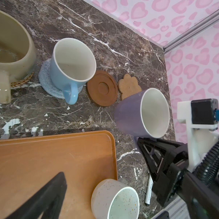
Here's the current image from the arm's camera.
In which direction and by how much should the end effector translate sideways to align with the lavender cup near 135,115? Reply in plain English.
To be in line with the lavender cup near 135,115, the fingertips should slide 2.3 centimetres right.

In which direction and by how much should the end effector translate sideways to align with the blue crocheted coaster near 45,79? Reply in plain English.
To be in line with the blue crocheted coaster near 45,79, the fingertips should slide 18.2 centimetres left.

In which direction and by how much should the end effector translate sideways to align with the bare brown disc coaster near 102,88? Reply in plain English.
To be in line with the bare brown disc coaster near 102,88, the fingertips should slide 6.2 centimetres left.

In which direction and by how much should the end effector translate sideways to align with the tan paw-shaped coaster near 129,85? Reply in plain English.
To be in line with the tan paw-shaped coaster near 129,85, the fingertips should slide 3.1 centimetres right.

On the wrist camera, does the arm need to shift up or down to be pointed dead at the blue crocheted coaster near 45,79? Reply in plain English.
Judging by the wrist camera, the tool tip reaches alignment with the blue crocheted coaster near 45,79 by moving up.

